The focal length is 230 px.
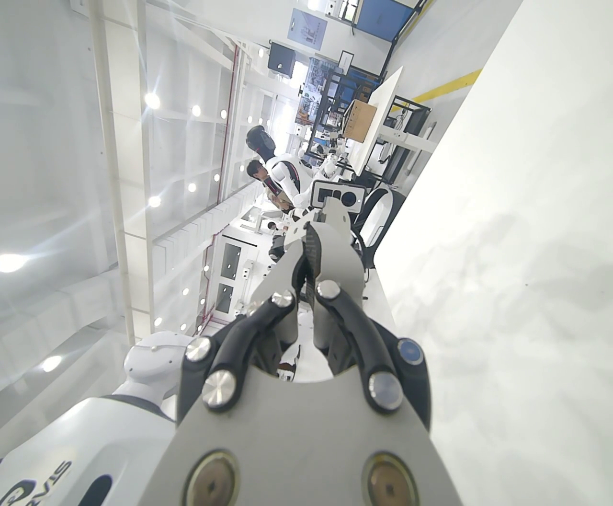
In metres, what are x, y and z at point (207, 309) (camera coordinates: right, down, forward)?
(-2.854, 1.884, 5.963)

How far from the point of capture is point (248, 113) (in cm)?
551.2

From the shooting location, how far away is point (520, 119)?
10.97 inches

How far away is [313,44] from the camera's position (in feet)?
14.129

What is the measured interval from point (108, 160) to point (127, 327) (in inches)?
123.34

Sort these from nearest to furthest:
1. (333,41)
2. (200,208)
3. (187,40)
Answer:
(187,40) < (333,41) < (200,208)

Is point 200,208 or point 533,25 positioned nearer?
point 533,25

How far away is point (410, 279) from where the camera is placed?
0.403 metres

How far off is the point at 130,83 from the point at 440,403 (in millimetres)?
3950

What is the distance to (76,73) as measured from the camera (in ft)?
7.899

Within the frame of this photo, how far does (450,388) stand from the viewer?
0.835ft

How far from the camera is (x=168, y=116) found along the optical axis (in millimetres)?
3623

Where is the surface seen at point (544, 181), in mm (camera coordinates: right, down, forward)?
(246, -64, 227)

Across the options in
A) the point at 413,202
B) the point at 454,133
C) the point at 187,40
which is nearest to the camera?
the point at 454,133

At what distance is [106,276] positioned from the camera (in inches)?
133.26

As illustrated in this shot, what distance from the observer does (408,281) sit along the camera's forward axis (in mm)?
405

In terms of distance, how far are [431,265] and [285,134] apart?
19.717 feet

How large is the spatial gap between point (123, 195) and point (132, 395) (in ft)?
12.503

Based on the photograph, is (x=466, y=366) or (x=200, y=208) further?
(x=200, y=208)

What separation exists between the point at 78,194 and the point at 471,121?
13.695 ft

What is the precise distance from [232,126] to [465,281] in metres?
6.040

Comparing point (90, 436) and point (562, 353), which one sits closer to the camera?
point (562, 353)

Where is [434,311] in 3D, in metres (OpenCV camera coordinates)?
(0.184, 0.102, 0.319)
